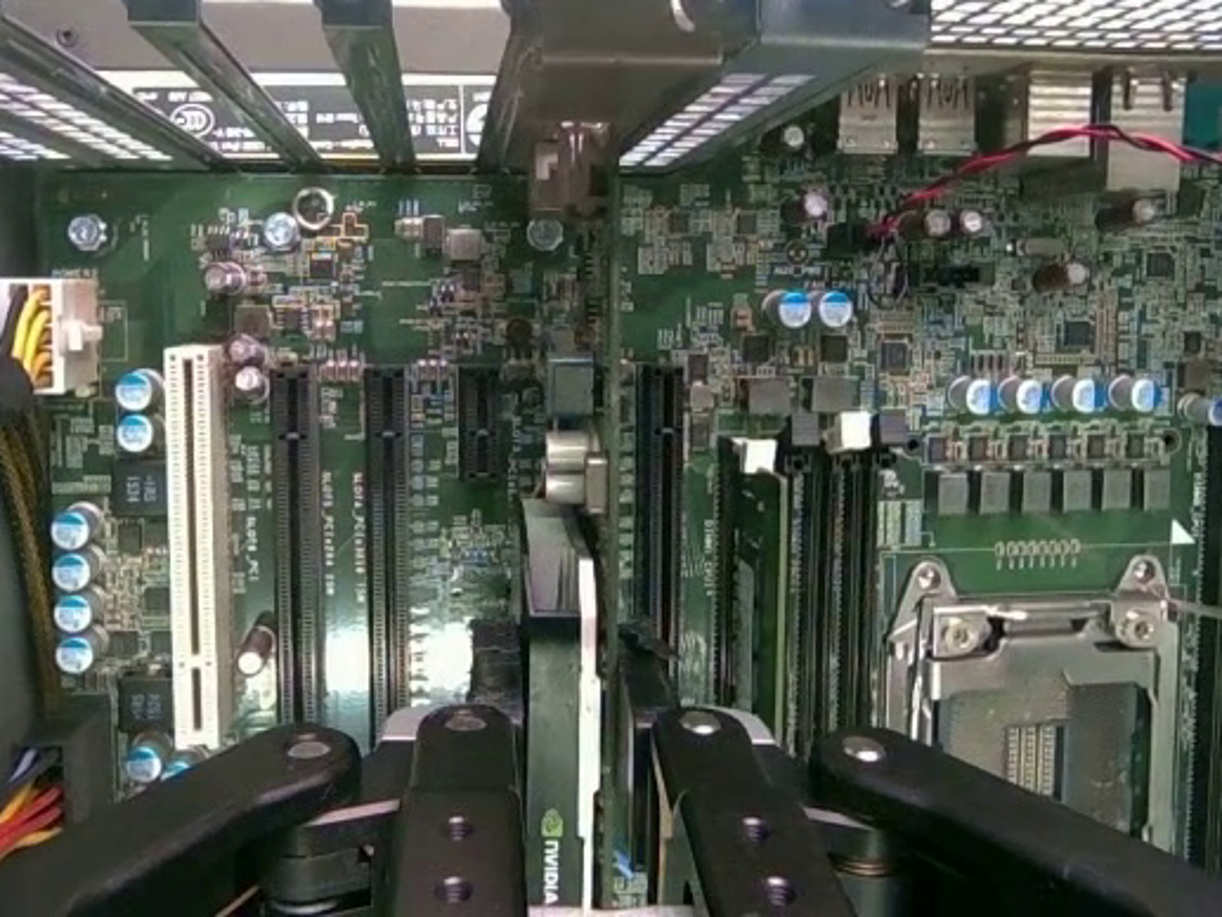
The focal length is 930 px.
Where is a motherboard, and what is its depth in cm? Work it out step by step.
Location: (880, 469)
Edges: (53, 438), (1205, 503)
Span in pixels = √((1205 − 53)² + (503 − 438)²) = 1154 px
Real span ≈ 27.6 cm
Distance = focal length × real span / span in pixels = 930 × 27.6 / 1154 = 22.2 cm
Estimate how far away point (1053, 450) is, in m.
0.224
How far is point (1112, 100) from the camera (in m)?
0.189
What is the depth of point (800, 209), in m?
0.213
